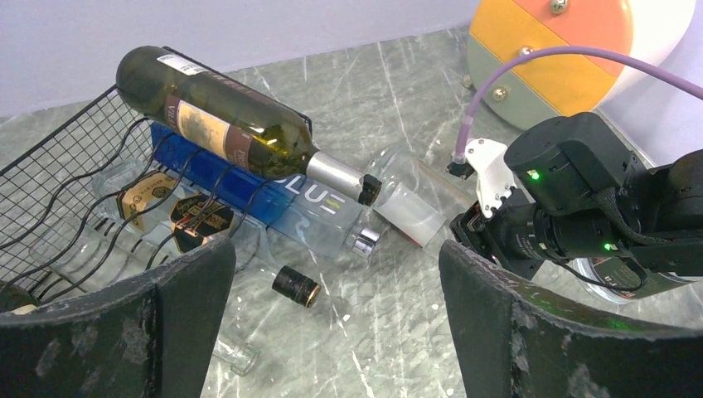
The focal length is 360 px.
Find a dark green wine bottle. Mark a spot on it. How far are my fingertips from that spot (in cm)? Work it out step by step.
Where the fingertips would meet: at (335, 243), depth ≈ 14.9 cm
Dark green wine bottle: at (220, 114), depth ≈ 33.6 cm
Ahead = object depth − fingertip depth = 33.6 − 14.9 = 18.7 cm
Right of the fingertips ≈ -11.6 cm
Down from the fingertips ≈ -10.0 cm
Total distance = √(ahead² + right² + down²) = √(18.7² + (-11.6)² + (-10.0)²) = 24.2 cm
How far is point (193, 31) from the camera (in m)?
0.532
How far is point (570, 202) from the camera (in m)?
0.276
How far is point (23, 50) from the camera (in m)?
0.462
